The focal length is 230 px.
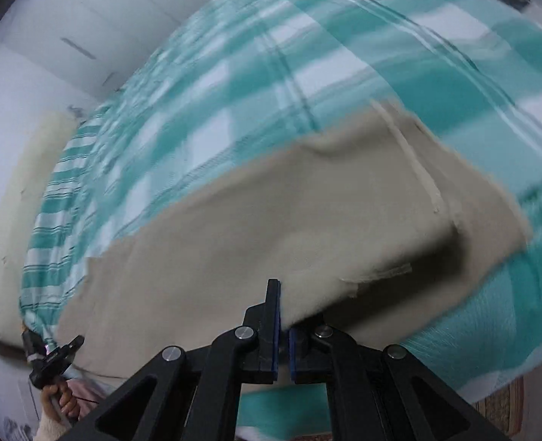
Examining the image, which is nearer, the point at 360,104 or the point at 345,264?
the point at 345,264

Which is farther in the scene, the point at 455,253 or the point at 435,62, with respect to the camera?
the point at 435,62

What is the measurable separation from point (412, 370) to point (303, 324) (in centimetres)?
4.9

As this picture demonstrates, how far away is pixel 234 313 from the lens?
15.8 centimetres

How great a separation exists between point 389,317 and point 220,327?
119mm

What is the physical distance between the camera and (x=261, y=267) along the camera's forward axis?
0.159 m

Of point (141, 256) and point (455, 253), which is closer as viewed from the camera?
point (455, 253)

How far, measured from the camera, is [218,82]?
12.55 inches

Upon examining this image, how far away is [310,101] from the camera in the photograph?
7.69 inches

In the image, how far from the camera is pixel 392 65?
15.5 centimetres

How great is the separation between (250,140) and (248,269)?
12.9 centimetres

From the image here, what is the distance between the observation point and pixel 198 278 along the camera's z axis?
19.0 cm

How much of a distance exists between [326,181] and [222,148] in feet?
0.454

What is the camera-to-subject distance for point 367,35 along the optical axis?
0.183 metres

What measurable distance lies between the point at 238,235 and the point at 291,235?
0.047 m

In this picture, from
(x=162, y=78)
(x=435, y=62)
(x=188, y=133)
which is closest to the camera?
(x=435, y=62)

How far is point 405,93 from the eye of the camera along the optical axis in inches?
5.55

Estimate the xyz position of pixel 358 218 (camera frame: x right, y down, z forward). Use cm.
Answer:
(5.2, -0.2, 13.2)

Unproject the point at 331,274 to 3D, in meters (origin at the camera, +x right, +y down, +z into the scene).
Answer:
(0.030, 0.026, 0.110)

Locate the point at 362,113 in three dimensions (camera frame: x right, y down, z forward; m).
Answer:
(0.069, -0.082, 0.156)

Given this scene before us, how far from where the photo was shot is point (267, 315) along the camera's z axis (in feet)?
0.307

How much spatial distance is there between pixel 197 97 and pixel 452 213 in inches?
15.30

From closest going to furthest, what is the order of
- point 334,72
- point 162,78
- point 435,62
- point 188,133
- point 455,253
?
point 455,253, point 435,62, point 334,72, point 188,133, point 162,78
